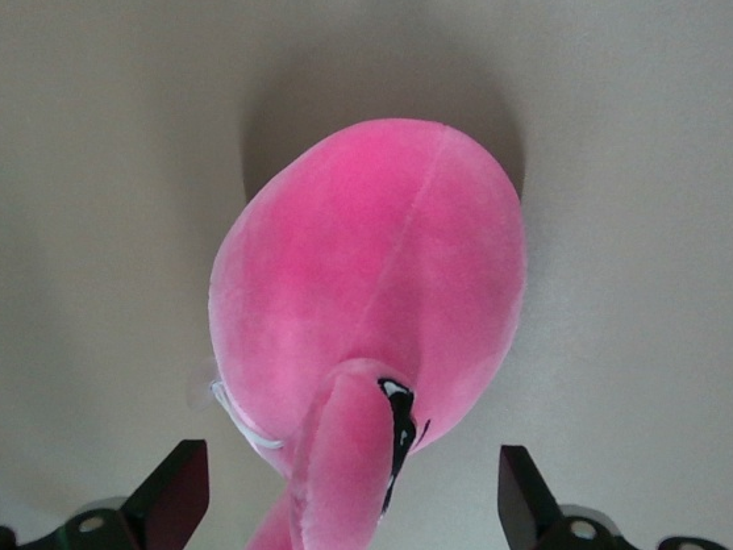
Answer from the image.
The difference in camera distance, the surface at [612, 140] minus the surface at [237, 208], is -7.9 cm.
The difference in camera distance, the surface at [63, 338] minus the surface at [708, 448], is 12.0 cm.
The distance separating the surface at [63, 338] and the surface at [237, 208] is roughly 22.7 cm.
